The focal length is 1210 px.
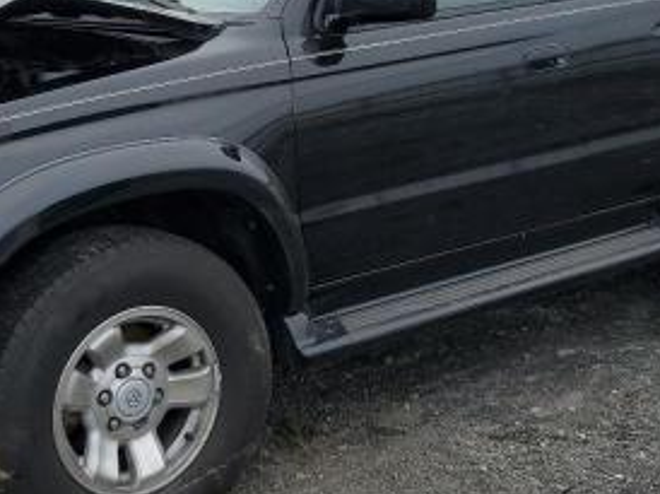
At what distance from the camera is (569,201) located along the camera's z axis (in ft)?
14.1

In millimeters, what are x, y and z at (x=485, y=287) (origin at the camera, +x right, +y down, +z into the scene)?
(511, 133, 4044)

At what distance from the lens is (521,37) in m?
4.04

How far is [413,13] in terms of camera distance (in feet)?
11.5

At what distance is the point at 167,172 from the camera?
319 centimetres

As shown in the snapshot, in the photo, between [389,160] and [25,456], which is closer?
[25,456]

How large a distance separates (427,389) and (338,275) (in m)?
0.91

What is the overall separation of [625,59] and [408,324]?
1.34 meters

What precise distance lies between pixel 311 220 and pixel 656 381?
1.61 meters

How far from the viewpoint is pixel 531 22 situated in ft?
13.4

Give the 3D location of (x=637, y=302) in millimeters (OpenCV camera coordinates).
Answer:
(1332, 236, 5361)

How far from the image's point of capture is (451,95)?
387cm

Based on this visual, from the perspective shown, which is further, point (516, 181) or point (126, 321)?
point (516, 181)

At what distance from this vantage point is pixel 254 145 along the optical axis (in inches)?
135

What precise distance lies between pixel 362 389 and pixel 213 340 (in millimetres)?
1254

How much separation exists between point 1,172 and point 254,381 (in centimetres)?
95

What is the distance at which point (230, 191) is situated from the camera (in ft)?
10.9

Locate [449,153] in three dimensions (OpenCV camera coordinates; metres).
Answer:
(0.38, -0.30, 3.89)

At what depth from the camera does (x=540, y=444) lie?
3985 millimetres

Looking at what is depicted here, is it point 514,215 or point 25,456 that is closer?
point 25,456

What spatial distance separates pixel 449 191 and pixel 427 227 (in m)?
0.14
